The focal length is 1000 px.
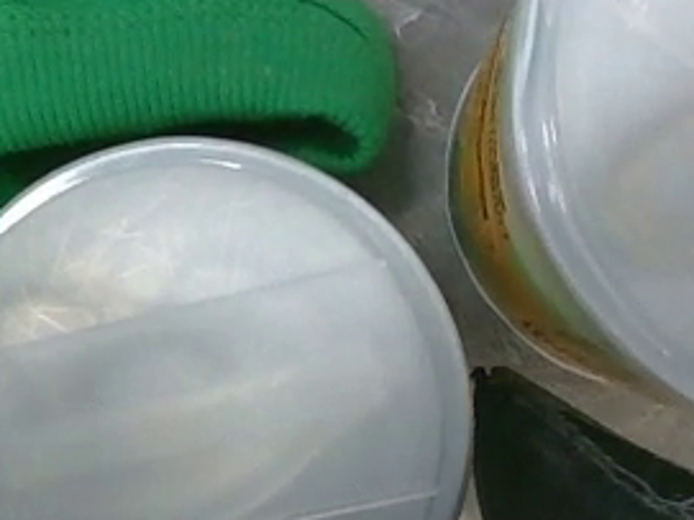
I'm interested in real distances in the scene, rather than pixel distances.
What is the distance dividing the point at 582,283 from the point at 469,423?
23mm

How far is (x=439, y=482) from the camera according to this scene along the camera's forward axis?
4.53 inches

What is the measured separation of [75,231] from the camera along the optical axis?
0.12 m

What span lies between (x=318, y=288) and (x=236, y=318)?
0.034ft

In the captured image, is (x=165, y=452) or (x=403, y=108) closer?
(x=165, y=452)

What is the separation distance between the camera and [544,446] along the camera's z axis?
0.393 ft

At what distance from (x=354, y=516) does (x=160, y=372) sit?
28 mm

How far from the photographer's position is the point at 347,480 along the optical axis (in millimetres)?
115

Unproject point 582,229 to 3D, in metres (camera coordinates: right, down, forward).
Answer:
(0.023, -0.003, 0.105)

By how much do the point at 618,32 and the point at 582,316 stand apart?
29 millimetres

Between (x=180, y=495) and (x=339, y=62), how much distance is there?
0.07 meters

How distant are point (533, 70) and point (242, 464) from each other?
0.05 meters

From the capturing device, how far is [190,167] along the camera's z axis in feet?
0.39

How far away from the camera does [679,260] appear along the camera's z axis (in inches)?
4.11

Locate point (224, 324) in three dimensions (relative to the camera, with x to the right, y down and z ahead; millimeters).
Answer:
(-15, 8, 117)

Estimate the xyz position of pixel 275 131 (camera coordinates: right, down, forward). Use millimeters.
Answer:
(-11, -19, 152)

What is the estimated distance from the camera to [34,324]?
4.65 inches

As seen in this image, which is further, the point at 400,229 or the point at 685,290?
the point at 400,229

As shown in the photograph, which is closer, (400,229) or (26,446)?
(26,446)

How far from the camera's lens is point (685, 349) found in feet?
0.34

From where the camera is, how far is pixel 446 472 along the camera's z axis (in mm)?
115
